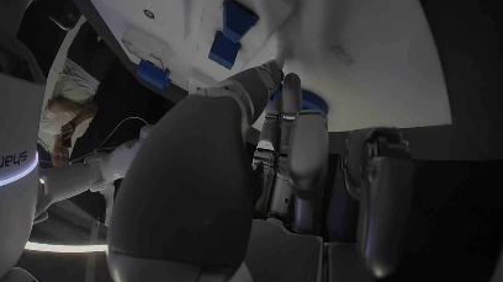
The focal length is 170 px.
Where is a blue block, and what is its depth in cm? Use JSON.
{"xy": [238, 20], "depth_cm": 9.8}
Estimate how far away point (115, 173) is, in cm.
49.4
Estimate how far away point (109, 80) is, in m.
1.120
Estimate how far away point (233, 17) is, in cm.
9.7
